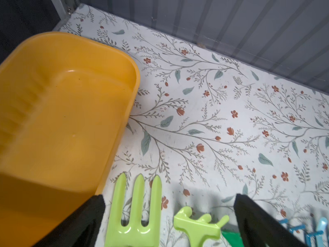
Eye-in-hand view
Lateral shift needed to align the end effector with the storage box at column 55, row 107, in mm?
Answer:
That's 183 millimetres to the left.
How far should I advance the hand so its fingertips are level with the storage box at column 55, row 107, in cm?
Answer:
Looks like 15.3 centimetres.
